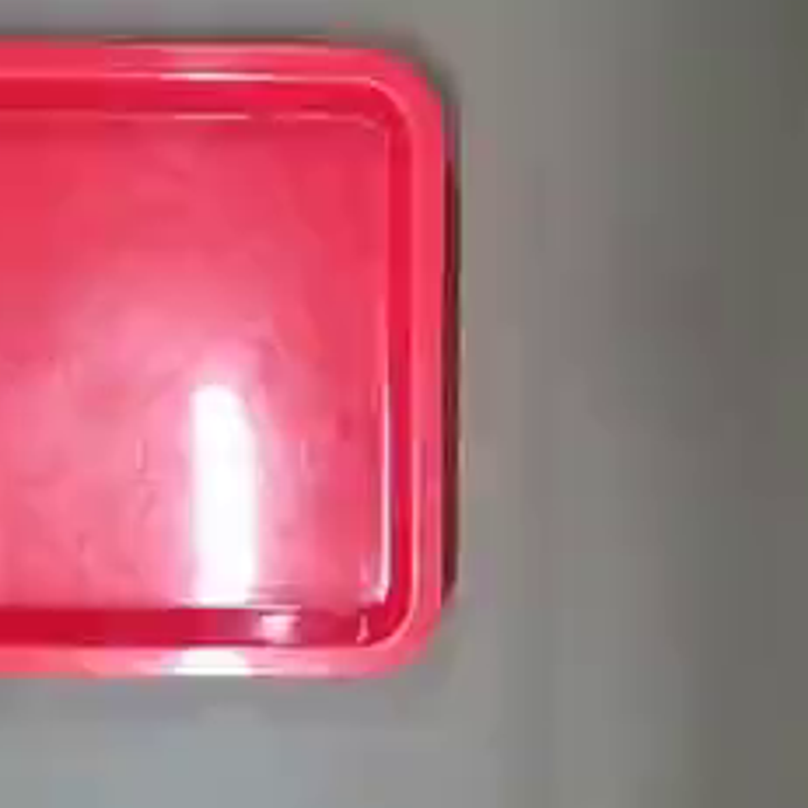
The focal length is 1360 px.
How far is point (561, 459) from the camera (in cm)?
61.0
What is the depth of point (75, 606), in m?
0.616
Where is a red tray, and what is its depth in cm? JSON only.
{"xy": [50, 341], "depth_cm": 59.5}
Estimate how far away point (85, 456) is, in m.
0.604
